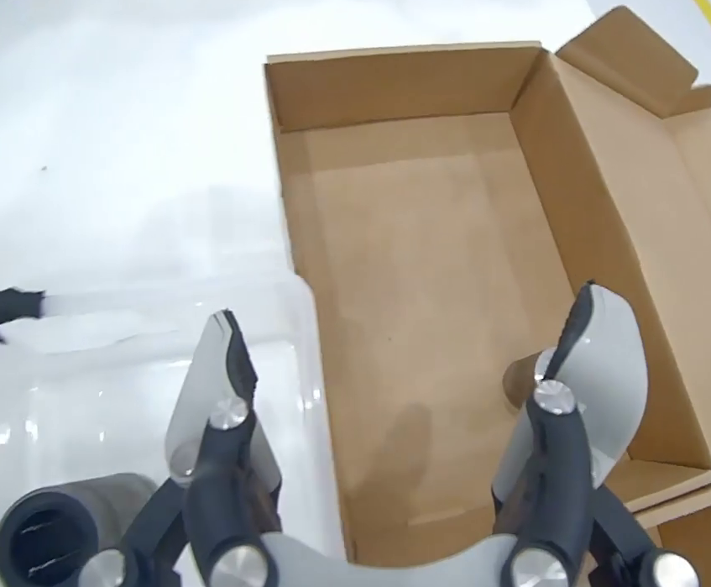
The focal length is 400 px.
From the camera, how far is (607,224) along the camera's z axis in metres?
0.257

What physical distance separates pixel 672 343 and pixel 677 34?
6.040 ft

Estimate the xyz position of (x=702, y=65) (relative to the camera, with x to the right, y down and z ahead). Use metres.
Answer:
(1.277, -0.857, 1.295)

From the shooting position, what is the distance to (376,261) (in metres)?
0.301

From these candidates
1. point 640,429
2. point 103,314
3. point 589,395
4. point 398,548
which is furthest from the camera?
point 640,429

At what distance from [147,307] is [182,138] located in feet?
0.622

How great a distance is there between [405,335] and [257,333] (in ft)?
0.325

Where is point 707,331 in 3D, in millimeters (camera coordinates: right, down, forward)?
(242, 26, 244)

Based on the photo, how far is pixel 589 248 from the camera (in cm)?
27.5

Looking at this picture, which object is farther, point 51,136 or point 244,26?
point 244,26

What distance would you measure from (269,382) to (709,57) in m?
1.999

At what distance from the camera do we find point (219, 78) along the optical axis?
0.354 metres

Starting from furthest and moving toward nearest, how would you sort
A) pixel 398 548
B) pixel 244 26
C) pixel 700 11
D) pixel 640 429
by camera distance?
pixel 700 11 → pixel 244 26 → pixel 640 429 → pixel 398 548

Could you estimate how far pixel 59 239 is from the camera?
1.003ft

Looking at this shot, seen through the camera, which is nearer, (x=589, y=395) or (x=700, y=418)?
(x=589, y=395)

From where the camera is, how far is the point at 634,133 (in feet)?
1.041

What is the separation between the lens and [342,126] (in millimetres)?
338

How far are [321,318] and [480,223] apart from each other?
0.477ft

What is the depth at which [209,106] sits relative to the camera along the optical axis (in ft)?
1.132

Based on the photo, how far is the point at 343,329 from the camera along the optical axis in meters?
0.284

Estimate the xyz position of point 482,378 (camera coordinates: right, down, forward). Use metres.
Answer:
(0.087, 0.060, 0.276)

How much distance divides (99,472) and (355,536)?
0.161 meters

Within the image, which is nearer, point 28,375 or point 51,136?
point 28,375
